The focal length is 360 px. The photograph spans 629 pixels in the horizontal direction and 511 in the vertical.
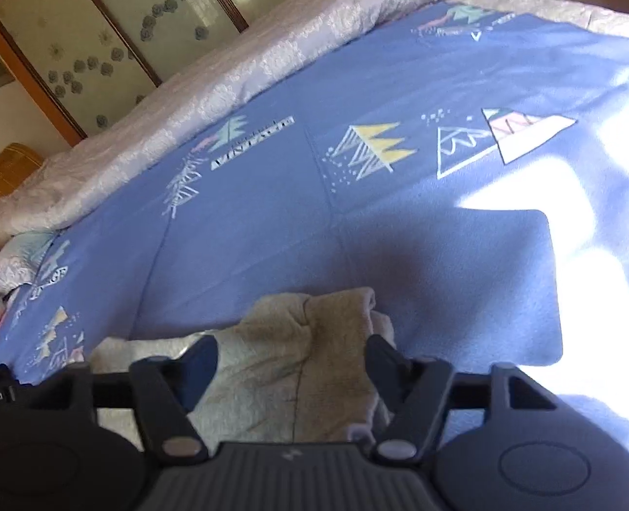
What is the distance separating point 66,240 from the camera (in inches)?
34.52

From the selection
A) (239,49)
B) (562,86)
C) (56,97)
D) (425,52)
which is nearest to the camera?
(562,86)

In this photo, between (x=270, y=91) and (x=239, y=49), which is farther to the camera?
(x=239, y=49)

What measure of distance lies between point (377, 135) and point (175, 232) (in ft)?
1.013

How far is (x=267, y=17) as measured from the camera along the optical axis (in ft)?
3.877

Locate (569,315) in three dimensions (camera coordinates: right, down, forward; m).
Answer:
(0.146, 0.033, 0.169)

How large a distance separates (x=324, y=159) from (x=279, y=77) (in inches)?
19.01

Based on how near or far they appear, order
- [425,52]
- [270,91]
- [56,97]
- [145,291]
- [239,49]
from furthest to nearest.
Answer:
[56,97] → [239,49] → [270,91] → [425,52] → [145,291]

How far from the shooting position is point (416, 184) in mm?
317

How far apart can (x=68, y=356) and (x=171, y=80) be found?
4.313 feet

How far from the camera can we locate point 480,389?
82 millimetres

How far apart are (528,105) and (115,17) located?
229.7 cm

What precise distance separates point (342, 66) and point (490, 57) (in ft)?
1.093

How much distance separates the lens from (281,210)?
397 millimetres

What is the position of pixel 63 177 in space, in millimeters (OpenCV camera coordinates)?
(-968, -308, 1149)

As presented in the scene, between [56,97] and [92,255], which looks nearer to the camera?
[92,255]

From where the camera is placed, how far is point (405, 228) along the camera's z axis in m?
0.284

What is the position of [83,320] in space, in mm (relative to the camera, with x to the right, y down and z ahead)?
(-354, 100, 474)

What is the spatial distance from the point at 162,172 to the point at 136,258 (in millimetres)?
334

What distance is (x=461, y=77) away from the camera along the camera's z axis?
0.418m

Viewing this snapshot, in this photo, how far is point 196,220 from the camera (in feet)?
1.618

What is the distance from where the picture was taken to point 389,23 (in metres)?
0.752

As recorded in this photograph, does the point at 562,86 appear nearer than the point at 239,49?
Yes
